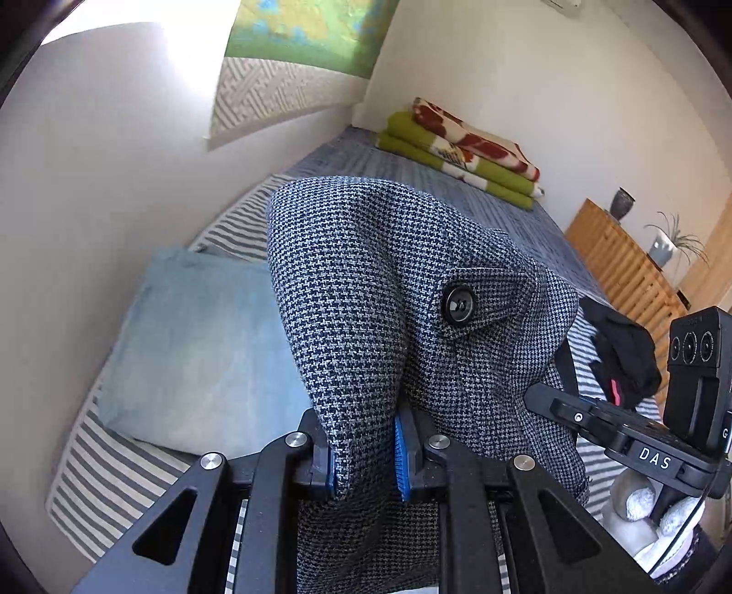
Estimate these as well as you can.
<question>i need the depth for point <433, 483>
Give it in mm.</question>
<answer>Roughly 64 mm</answer>
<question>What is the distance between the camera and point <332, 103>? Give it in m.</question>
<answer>Roughly 0.813 m</answer>
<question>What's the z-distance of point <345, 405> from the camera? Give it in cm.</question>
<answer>Roughly 8.2 cm</answer>
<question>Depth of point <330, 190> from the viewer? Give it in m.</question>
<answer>Roughly 0.113 m</answer>
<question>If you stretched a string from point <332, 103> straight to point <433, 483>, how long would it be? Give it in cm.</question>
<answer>Roughly 109.7 cm</answer>
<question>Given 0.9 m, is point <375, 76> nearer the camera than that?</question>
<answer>No</answer>
